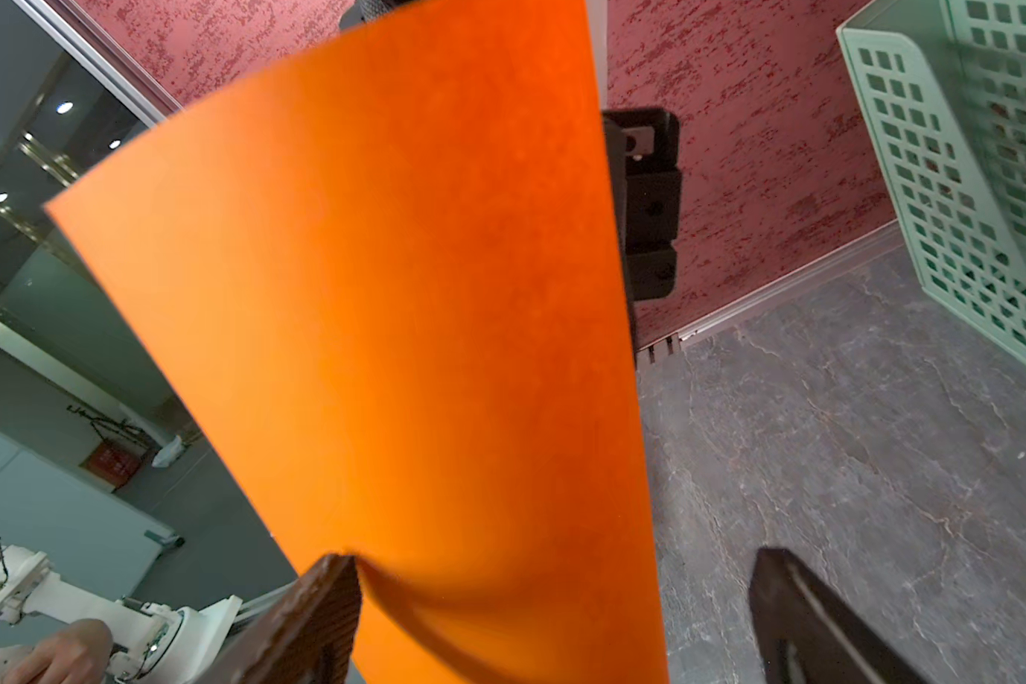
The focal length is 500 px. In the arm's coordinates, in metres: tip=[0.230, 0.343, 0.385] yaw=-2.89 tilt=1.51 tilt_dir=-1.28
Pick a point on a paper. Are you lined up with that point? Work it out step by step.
Paper: at (397, 291)
Spot straight below the gripper: (654, 678)
Offset right in the image ≈ 0.015 m (measured parallel to the ground, though from here the point appears left of the landing spot)
Offset up in the image ≈ 0.005 m
Image right, in the arm's axes = (cos(yaw), sin(yaw)) = (cos(-2.89), sin(-2.89)) = (-0.969, -0.249)
Image up, in the arm's axes = (-sin(yaw), cos(yaw)) = (0.249, -0.969)
Move = offset right × image right + offset up × image up = 0.015 × (-0.969, -0.249) + 0.005 × (0.249, -0.969) = (-0.013, -0.009) m
Target = tip + move = (0.230, 0.343) + (-0.013, -0.009) = (0.217, 0.334) m
Distance to move = √((-0.013)² + (-0.009)²) = 0.016 m
Lined up (within 0.02 m)? 0.016 < 0.02, so yes
